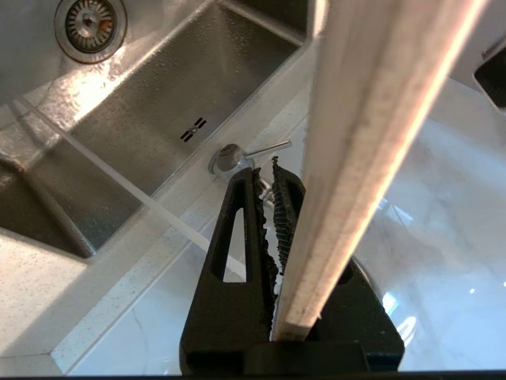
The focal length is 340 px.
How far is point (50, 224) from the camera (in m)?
0.487
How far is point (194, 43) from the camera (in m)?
0.610
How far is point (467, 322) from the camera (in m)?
0.489
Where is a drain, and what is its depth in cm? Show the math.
Position in the image: (89, 19)
Endpoints: (55, 31), (125, 31)
Size in pixels = 125 − 55 = 70 px
True size ≈ 10.8 cm
Depth = focal length × true size ÷ size in pixels = 340 × 10.8 ÷ 70 = 52.5 cm
